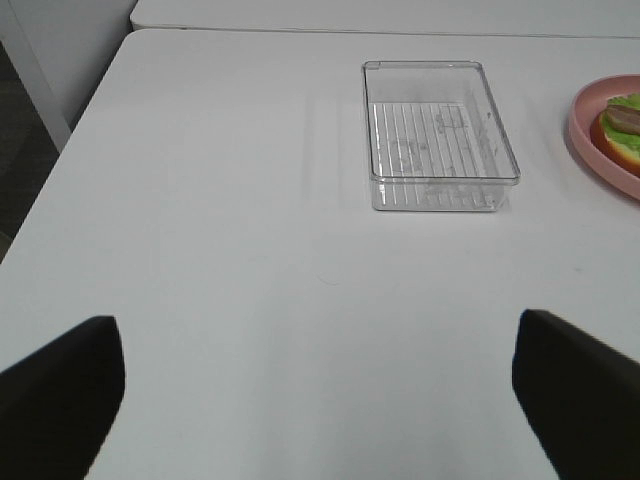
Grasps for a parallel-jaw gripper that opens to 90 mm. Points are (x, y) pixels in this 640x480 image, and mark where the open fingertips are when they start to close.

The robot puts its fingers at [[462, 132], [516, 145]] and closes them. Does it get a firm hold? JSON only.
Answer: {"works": true}

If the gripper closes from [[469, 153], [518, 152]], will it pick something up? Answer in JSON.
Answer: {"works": true}

